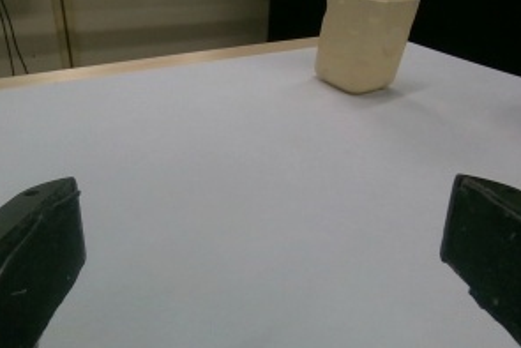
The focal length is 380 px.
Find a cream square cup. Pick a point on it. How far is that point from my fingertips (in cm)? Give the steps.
Where the fingertips would meet: at (257, 191), depth ≈ 11.4 cm
Cream square cup: at (368, 20), depth ≈ 41.0 cm
Forward = object depth − fingertip depth = 41.0 − 11.4 = 29.6 cm
Right of the fingertips ≈ 14.4 cm
Down from the fingertips ≈ -16.4 cm
Distance = √(forward² + right² + down²) = √(29.6² + 14.4² + (-16.4)²) = 36.8 cm
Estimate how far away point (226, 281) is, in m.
0.217
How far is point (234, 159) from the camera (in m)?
0.323
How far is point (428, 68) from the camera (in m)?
0.572
